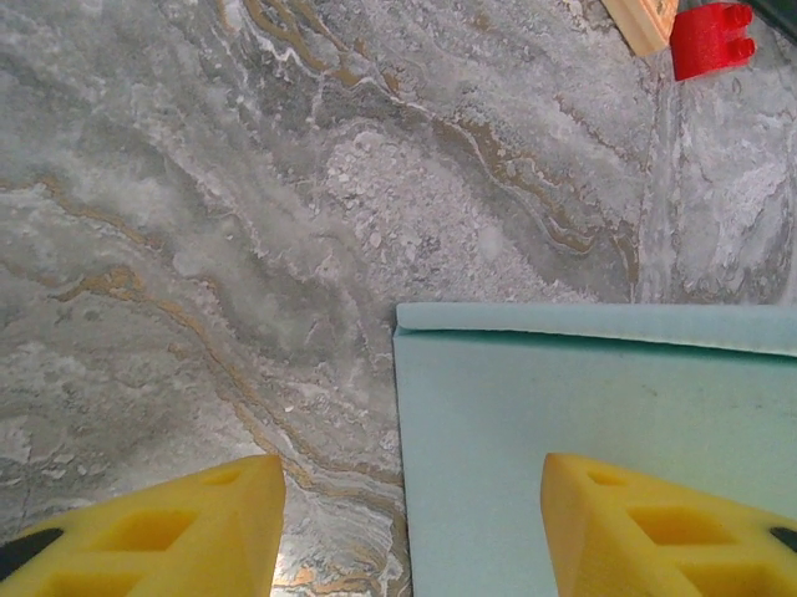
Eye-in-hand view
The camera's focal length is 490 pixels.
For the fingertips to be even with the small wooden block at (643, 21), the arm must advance one hundred seventy-five millimetres.
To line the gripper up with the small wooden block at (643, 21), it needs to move one hundred one millimetres to the right.
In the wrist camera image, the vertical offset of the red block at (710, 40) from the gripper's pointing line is eighty-five millimetres up.
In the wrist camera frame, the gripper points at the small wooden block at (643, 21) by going up.
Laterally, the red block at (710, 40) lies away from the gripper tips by one hundred fifty-one millimetres to the right.
